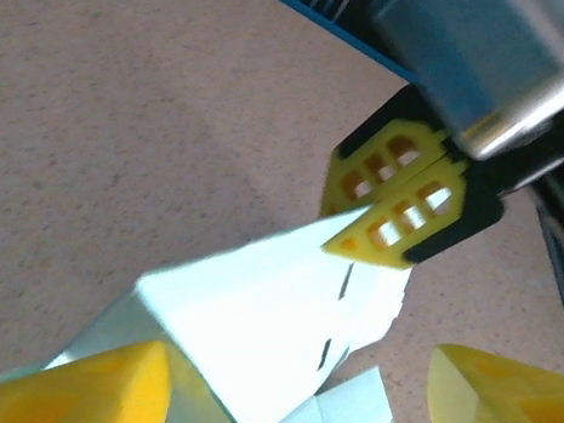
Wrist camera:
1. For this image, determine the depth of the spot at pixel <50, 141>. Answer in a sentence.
Along the camera's viewing axis, the spot at pixel <50, 141> is 302 mm out.
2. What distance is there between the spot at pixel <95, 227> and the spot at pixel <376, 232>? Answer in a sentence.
The spot at pixel <95, 227> and the spot at pixel <376, 232> are 181 mm apart.
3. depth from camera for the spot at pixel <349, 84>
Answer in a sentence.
In camera coordinates, the spot at pixel <349, 84> has a depth of 544 mm.
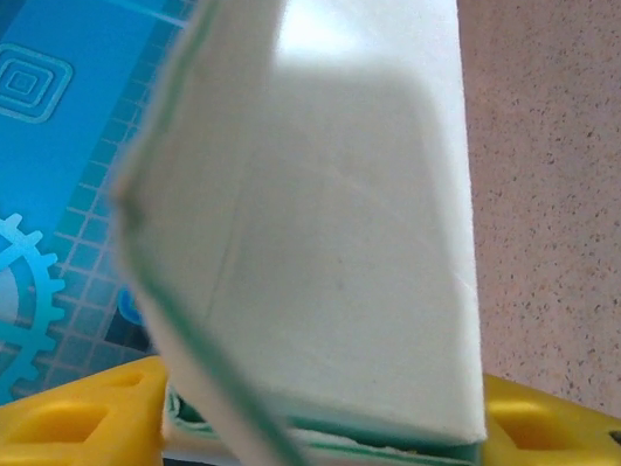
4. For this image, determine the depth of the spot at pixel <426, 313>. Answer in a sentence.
Along the camera's viewing axis, the spot at pixel <426, 313> is 69 mm out.
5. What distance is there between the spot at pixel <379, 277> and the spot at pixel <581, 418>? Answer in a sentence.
The spot at pixel <379, 277> and the spot at pixel <581, 418> are 36 mm apart.
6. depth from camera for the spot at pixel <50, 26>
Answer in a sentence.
In camera coordinates, the spot at pixel <50, 26> has a depth of 664 mm.
